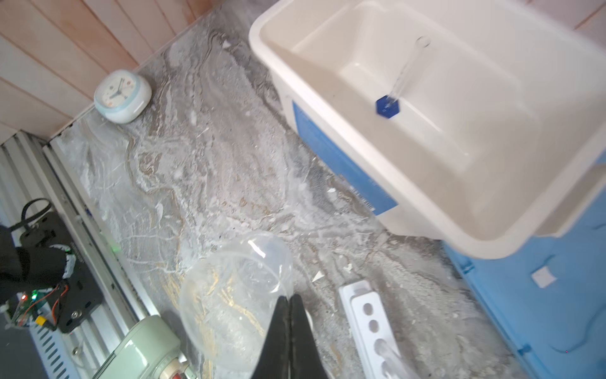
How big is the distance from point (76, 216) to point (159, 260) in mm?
191

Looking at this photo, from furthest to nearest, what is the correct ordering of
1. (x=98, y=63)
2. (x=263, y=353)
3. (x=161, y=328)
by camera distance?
(x=98, y=63) → (x=161, y=328) → (x=263, y=353)

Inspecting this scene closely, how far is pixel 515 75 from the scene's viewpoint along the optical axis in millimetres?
252

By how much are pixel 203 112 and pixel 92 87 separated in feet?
1.023

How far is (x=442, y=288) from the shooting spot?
1.012 ft

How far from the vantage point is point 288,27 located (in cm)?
26.8

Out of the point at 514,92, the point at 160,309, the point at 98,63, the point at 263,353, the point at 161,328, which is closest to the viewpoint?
the point at 263,353

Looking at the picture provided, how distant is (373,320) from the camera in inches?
10.53

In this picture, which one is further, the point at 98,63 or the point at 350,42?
the point at 98,63

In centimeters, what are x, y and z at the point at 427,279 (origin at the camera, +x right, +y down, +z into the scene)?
(20.7, 13.1, 31.3)

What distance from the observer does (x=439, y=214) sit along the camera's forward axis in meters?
0.172

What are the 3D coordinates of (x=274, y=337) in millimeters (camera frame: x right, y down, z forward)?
(-4, 46, 69)

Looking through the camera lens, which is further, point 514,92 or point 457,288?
point 457,288

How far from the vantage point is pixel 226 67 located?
0.456 meters

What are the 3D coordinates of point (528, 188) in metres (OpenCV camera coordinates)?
(0.217, 0.002, 0.190)

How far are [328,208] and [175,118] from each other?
1.144ft

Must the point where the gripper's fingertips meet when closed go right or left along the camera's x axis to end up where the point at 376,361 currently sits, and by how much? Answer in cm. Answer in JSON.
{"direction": "right", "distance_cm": 10.8}

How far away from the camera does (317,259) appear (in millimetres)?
336

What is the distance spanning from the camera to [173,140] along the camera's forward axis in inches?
16.51

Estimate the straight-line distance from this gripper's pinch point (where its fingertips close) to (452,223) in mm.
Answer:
154

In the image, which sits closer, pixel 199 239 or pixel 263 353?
pixel 263 353

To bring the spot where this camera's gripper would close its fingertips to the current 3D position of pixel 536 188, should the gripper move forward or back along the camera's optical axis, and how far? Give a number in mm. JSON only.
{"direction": "forward", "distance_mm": 89}

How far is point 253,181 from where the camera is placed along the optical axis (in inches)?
14.99

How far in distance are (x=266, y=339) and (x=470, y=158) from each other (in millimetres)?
419

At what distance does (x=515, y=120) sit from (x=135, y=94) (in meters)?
0.617

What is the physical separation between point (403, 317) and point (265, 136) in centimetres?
35.2

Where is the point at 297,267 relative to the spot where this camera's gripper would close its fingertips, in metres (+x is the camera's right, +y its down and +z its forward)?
(0.016, 0.071, 0.240)
